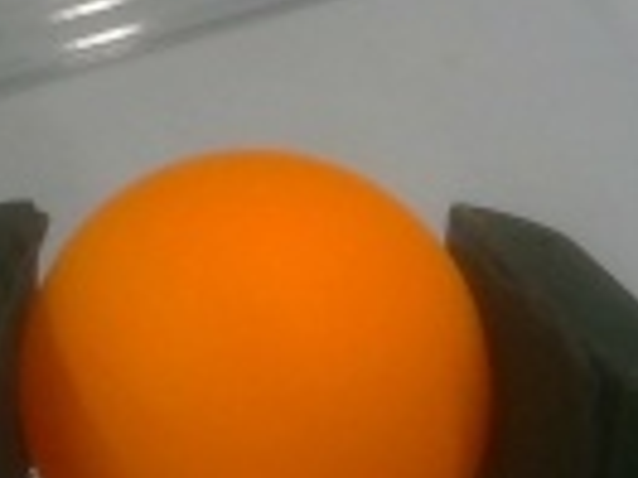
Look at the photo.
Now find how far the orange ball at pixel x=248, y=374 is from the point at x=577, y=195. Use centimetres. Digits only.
17.0
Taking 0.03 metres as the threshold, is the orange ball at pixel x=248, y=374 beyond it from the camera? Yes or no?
Yes
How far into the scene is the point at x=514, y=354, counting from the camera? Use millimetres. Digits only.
84
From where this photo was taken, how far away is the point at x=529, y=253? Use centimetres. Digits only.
8.8
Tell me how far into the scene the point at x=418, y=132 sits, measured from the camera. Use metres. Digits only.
0.231
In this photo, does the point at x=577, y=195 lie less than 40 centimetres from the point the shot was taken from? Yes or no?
Yes
